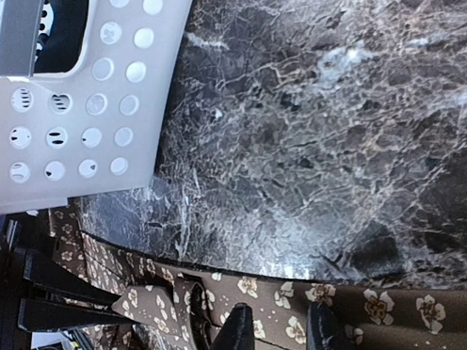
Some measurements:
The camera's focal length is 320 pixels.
the move, not forward, that aims the claw at the white basket at (75, 133)? (in millimeters) Answer in a sentence.
You'd go 83 mm to the left and 46 mm up.
Along the line the hand is pointing, how far ahead of the fingertips does the white basket at (75, 133) lie? (in millimeters) Tell me briefly.
The white basket at (75, 133): 43 mm.
